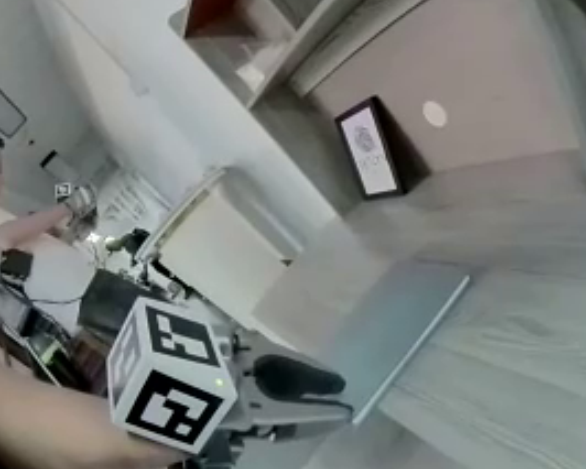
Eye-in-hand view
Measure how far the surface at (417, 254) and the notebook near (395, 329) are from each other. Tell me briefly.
Roughly 5.9 inches.
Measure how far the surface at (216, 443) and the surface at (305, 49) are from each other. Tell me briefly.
Roughly 24.5 inches.
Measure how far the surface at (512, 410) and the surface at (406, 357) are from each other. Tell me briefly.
Roughly 5.3 inches.
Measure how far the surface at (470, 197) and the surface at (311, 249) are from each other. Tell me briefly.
Roughly 17.5 inches.
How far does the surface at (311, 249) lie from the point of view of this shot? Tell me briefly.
It's roughly 33.8 inches from the lens.
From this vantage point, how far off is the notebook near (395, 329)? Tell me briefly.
Roughly 14.3 inches from the viewpoint.
